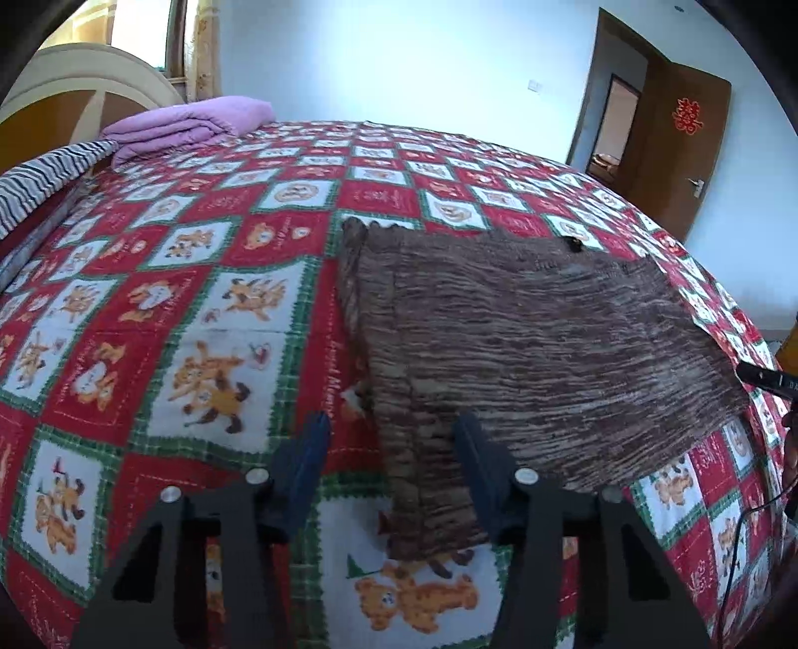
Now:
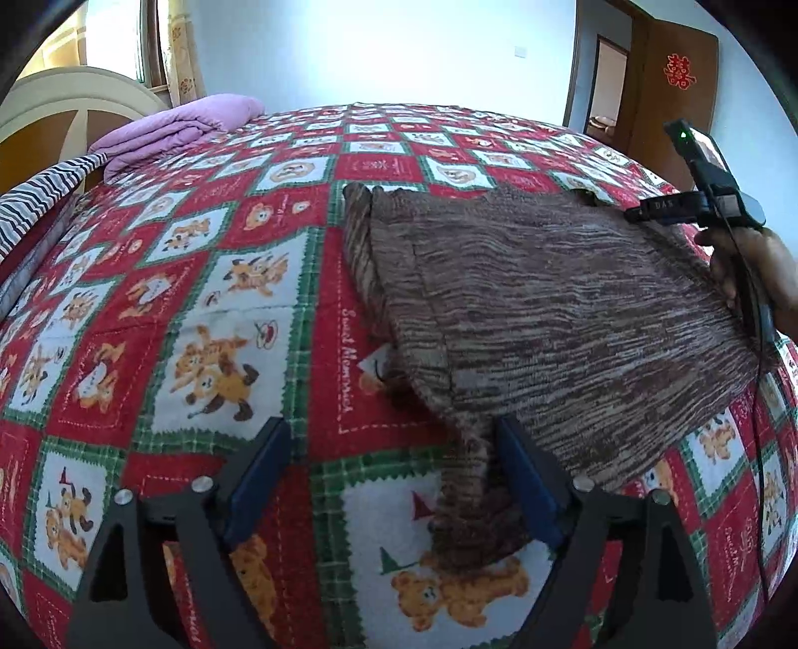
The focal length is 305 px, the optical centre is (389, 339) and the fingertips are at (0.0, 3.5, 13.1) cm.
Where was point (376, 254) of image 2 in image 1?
[360, 282]
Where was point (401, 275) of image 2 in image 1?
[378, 307]
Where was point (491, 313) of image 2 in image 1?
[452, 345]
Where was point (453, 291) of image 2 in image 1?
[420, 328]
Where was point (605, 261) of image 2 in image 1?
[575, 309]
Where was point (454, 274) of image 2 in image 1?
[424, 313]
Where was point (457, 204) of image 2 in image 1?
[444, 240]
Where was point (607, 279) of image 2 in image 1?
[576, 324]
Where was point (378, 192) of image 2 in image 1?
[374, 227]
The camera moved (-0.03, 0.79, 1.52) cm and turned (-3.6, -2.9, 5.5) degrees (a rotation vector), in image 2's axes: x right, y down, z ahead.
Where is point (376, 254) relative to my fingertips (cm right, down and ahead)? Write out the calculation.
Match in image 1: (360, 282)
Lens distortion: too large to triangulate
Depth ≈ 15.9 cm
Right of the camera ≈ -0.7 cm
Down from the camera ≈ -4.6 cm
Offset = (right, down, depth) - fingertips = (-0.7, -4.6, 15.9) - (0.0, 3.5, 13.1) = (-0.7, -8.1, 2.8) cm
Between the fingers? no
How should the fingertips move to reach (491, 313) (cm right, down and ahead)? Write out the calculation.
Match in image 1: (452, 345)
Lens distortion: too large to triangulate
Depth ≈ 13.0 cm
Right of the camera ≈ 4.5 cm
Down from the camera ≈ -1.2 cm
Offset = (right, down, depth) - fingertips = (4.5, -1.2, 13.0) - (0.0, 3.5, 13.1) = (4.5, -4.7, -0.1) cm
Between the fingers? no
